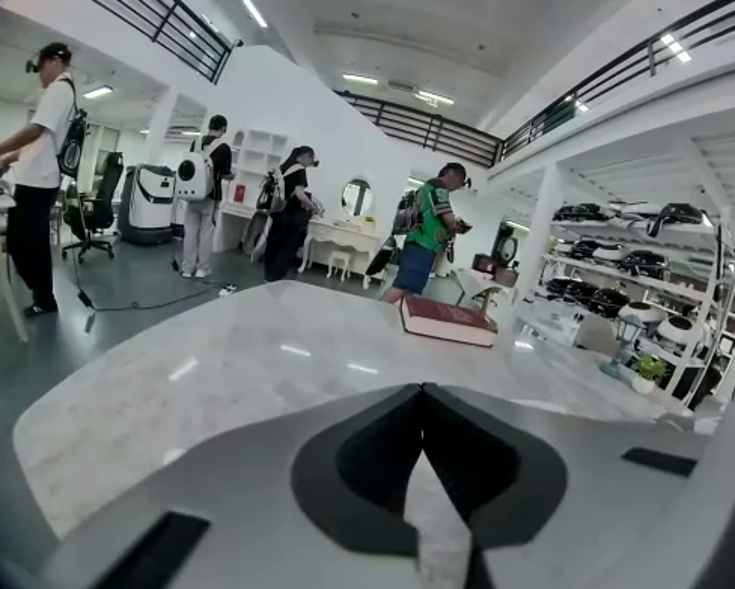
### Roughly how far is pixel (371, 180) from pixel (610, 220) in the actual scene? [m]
Around 3.060 metres, point to point.

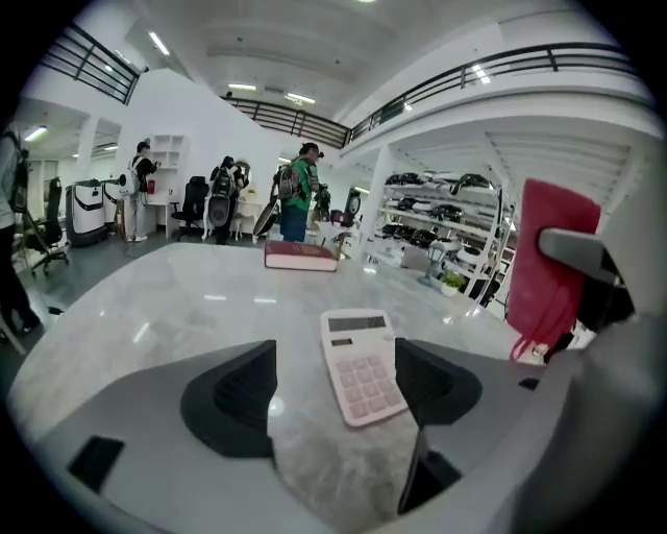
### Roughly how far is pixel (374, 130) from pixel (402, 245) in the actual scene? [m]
Around 2.413 metres, point to point.

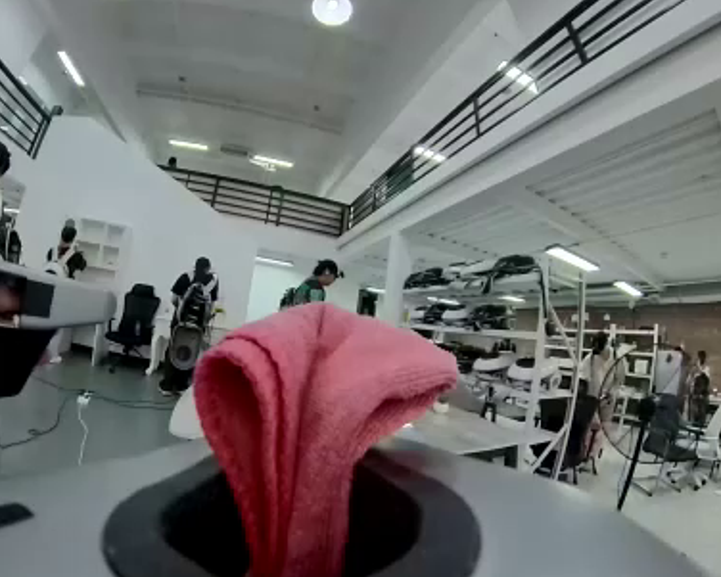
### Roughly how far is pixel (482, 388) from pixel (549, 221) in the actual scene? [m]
Around 2.019 metres, point to point.

